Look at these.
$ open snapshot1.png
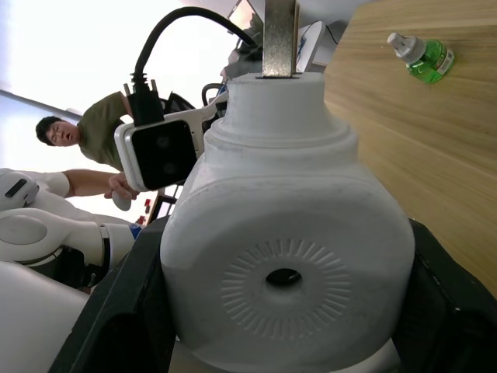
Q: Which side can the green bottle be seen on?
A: right
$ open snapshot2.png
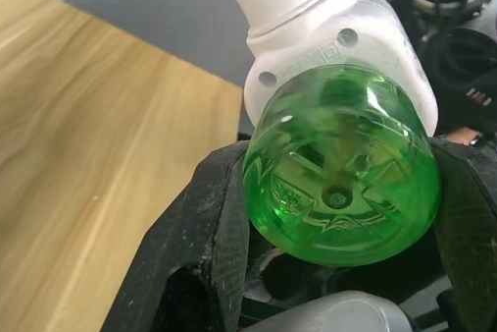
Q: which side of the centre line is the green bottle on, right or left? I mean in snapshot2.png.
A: right
